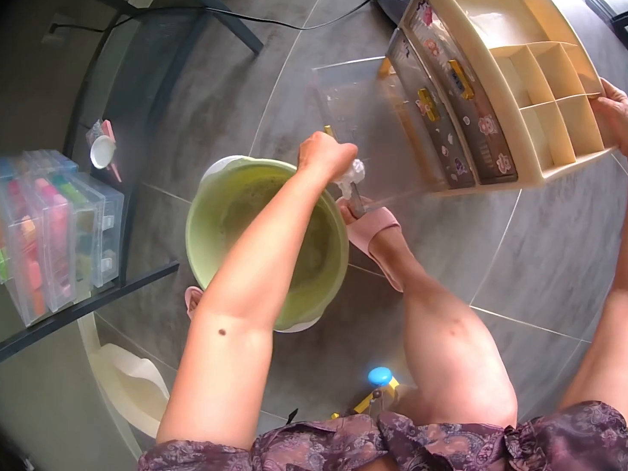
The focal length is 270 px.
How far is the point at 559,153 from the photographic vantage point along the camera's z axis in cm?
18.5

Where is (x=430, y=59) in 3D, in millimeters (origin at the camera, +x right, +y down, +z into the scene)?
(140, -224, 256)

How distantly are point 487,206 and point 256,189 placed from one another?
1.654 ft

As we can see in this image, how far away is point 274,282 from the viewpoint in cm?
24.4

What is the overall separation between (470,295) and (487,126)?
454 millimetres

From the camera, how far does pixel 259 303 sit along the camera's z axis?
0.227m

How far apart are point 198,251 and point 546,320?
0.907 metres

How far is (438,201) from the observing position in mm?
507

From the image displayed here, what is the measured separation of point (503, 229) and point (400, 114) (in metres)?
0.353

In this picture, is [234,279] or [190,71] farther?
[190,71]

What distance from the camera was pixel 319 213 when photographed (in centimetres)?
52.6

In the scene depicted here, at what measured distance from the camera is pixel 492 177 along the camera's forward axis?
253 millimetres

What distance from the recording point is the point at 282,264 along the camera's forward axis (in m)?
0.254

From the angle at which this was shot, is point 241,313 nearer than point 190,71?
Yes

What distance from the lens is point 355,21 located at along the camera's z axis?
428 millimetres

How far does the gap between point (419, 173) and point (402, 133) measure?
8.1 cm

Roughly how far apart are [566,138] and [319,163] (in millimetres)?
290

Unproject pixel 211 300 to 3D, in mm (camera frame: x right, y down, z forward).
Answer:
(-89, 55, 211)

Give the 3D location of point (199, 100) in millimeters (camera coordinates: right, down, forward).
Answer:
(-283, -318, 533)

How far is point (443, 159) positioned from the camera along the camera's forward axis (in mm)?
345
